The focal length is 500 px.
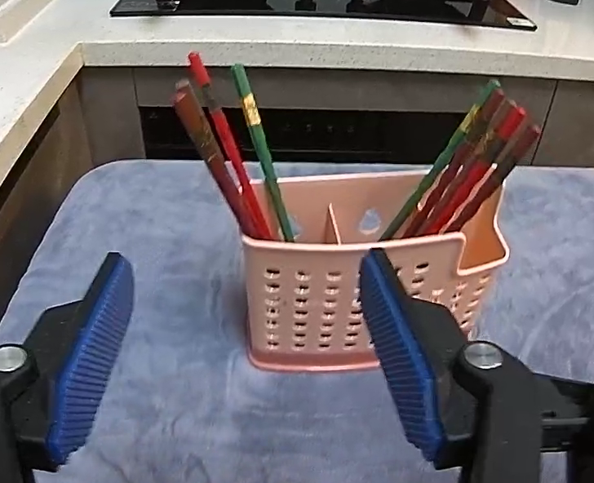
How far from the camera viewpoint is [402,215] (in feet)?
1.175

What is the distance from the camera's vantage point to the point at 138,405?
0.360 metres

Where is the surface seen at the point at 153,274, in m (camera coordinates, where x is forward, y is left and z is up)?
(0.454, 0.131, -0.034)

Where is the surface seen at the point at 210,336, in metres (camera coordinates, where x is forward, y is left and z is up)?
(0.411, 0.070, -0.081)

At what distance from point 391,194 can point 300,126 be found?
1.562 feet

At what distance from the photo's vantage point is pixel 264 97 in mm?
749

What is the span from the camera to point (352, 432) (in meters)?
0.355

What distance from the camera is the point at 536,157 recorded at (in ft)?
2.854

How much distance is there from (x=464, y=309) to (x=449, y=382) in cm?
30.7

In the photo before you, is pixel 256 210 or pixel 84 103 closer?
pixel 256 210

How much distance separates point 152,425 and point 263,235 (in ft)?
0.557

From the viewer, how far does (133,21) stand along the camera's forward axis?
713mm

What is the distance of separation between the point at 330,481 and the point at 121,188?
38.1cm

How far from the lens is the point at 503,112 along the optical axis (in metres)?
0.279

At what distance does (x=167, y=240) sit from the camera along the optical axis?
1.591 ft

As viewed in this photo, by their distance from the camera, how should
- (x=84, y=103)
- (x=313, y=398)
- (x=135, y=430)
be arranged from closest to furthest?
(x=135, y=430) → (x=313, y=398) → (x=84, y=103)

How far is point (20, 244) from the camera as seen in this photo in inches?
21.66

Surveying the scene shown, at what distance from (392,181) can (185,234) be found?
9.19 inches

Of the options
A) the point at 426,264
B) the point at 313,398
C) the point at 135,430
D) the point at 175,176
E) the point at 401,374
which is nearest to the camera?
the point at 401,374

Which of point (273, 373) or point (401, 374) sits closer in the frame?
point (401, 374)

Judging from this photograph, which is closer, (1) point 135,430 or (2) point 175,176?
(1) point 135,430

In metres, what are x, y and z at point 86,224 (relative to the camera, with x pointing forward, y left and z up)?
(0.494, 0.218, 0.011)

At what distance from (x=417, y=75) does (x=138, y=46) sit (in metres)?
0.429
